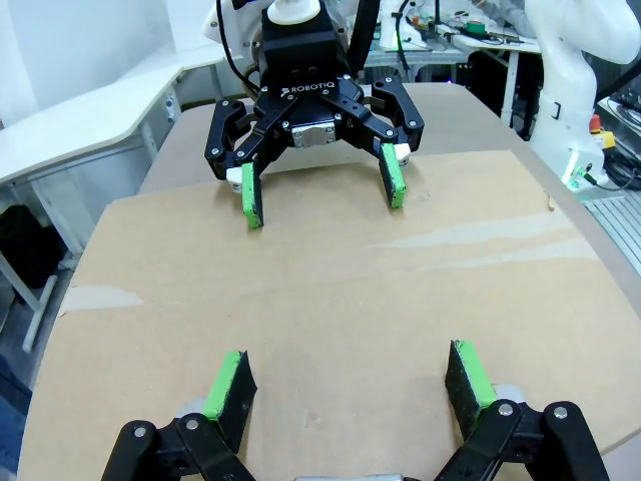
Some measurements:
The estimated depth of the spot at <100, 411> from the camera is 13.5 centimetres.
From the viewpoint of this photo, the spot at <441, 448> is 11.8 centimetres away.
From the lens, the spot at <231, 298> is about 18.2 centimetres away.
